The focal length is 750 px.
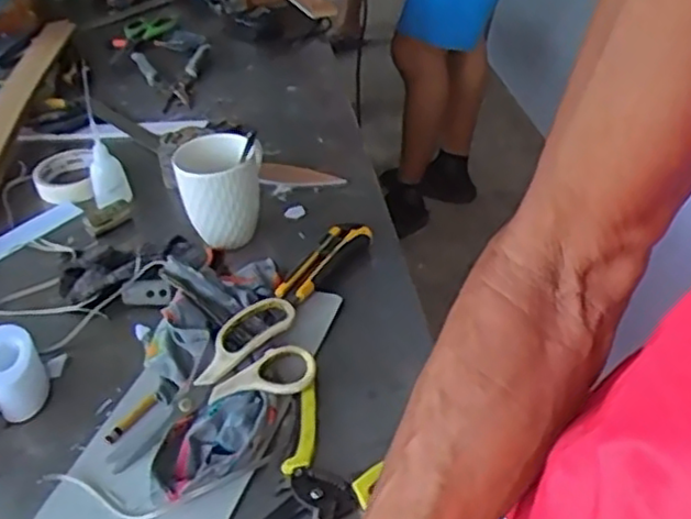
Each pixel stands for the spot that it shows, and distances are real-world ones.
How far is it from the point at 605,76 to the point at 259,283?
468mm

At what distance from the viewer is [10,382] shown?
1.954ft

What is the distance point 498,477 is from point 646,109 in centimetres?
18.1

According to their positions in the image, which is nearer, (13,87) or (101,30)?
(13,87)

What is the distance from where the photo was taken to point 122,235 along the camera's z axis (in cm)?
82.7

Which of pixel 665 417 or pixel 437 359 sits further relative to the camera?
pixel 437 359

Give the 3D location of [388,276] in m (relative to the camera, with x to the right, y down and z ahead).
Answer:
(0.042, 0.017, 0.740)

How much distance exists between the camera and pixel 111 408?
62.0cm

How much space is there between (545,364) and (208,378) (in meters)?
0.319

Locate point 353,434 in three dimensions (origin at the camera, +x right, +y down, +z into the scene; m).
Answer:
(0.006, 0.136, 0.583)

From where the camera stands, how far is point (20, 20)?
1.331m

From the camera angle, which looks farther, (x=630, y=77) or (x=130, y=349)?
(x=130, y=349)

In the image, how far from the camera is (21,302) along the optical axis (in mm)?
736

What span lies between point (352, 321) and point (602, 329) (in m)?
0.337

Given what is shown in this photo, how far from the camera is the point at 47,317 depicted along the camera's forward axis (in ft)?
2.362

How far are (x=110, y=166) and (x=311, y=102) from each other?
37.9 cm

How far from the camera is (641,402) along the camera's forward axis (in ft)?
0.855

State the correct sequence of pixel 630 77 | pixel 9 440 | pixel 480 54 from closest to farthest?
pixel 630 77 → pixel 9 440 → pixel 480 54

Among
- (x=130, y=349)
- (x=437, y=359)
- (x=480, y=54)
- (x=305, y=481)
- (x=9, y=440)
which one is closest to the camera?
(x=437, y=359)

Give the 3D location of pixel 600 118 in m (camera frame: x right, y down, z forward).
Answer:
(0.103, -0.057, 0.305)

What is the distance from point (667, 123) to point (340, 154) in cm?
68.1

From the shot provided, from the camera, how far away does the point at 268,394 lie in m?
0.607

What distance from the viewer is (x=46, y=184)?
89.4 cm
